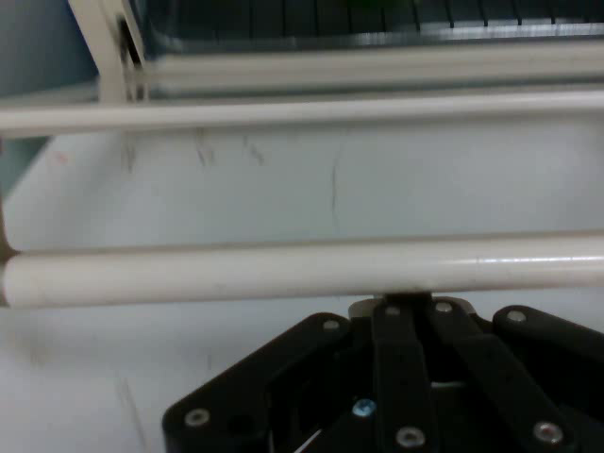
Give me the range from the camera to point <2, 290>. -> 0.170 m
